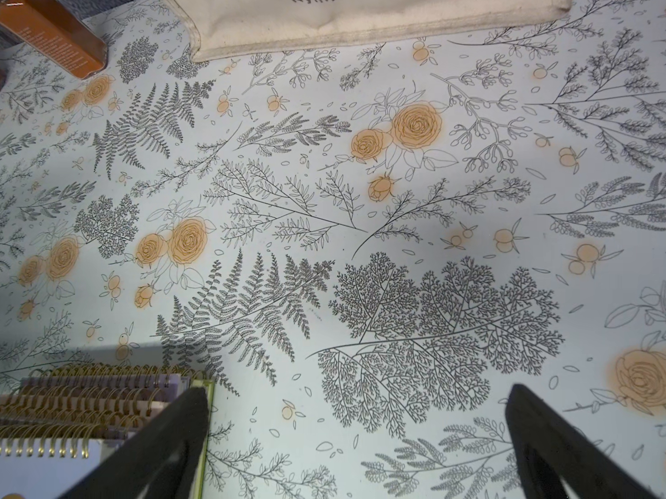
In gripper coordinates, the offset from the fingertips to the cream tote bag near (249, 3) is ten centimetres left, fourteen centimetres up and twenty-seven centimetres forward.
